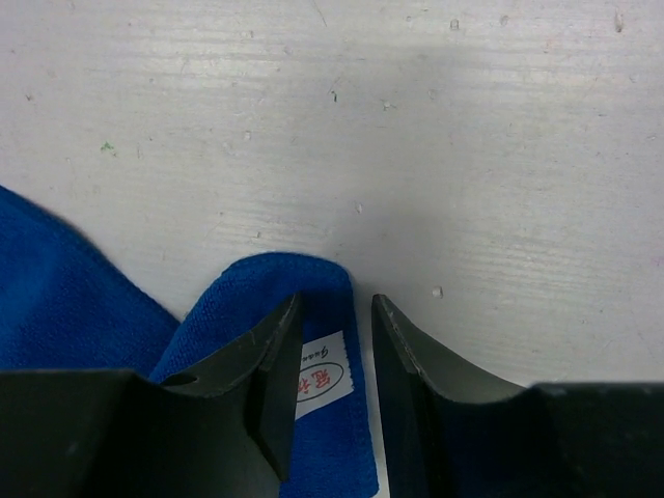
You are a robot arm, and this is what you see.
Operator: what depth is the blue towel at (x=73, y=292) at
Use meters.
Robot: Around 0.158 m.
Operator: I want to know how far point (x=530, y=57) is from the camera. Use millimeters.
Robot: Around 117 mm.
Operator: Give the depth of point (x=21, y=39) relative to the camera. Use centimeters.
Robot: Around 14.0 cm.
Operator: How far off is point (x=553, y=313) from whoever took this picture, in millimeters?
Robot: Around 142 mm.
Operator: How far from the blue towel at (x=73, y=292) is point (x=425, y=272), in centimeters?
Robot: Around 13.6 cm.
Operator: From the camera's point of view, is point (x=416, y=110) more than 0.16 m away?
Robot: Nope.
